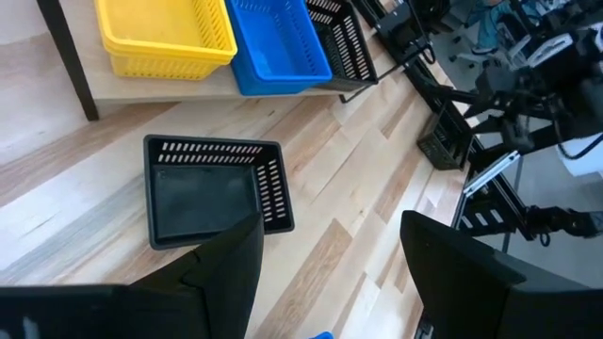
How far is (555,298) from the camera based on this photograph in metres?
0.048

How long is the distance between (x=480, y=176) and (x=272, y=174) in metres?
0.592

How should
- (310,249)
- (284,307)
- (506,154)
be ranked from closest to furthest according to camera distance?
(284,307) < (310,249) < (506,154)

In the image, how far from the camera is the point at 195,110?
394mm

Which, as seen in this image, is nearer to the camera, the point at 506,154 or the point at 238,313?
the point at 238,313

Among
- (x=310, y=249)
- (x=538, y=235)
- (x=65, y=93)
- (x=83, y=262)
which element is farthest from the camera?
(x=538, y=235)

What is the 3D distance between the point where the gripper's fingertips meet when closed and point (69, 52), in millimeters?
236

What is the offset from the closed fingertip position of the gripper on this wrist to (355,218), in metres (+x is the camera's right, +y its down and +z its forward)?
(0.073, 0.057, 0.390)

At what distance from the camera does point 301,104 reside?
50.9 cm

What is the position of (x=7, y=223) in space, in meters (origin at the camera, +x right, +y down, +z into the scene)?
(-0.257, 0.044, 0.261)

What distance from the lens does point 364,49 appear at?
0.495 metres

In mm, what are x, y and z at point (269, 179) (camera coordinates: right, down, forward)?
(-45, 9, 397)

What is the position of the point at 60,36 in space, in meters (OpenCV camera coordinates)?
(-0.163, -0.091, 0.203)

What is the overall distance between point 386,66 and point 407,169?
9.91 inches

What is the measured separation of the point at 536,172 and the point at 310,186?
3773 mm

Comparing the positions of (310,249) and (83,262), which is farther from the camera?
(310,249)

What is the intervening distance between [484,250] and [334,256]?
0.392m

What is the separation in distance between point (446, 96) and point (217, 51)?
615mm

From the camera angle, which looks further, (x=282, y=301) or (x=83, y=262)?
(x=282, y=301)

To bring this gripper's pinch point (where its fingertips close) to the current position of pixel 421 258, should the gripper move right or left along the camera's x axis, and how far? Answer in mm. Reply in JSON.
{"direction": "right", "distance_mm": 25}

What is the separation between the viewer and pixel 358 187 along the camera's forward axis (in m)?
0.527

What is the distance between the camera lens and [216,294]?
0.210ft

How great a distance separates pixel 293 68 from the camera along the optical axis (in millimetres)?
434

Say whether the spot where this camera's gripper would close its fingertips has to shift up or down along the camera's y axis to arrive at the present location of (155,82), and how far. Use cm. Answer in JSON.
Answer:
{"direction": "up", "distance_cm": 11.6}

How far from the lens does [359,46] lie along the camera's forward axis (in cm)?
50.1

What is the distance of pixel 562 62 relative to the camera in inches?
17.63

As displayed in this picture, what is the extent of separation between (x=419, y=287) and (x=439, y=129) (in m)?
0.715
